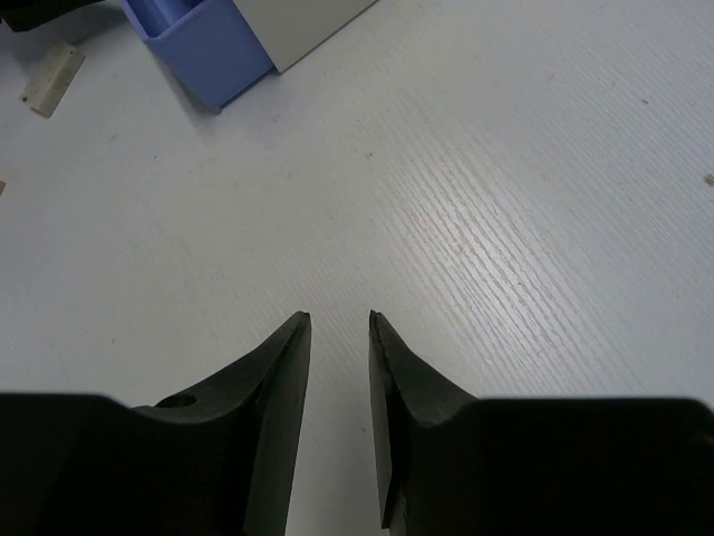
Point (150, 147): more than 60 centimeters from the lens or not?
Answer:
No.
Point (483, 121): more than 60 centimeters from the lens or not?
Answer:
No.
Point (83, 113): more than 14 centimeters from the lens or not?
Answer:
Yes.
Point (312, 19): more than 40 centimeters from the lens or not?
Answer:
No.
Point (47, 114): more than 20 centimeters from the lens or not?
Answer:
Yes.
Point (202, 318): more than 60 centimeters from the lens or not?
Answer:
No.
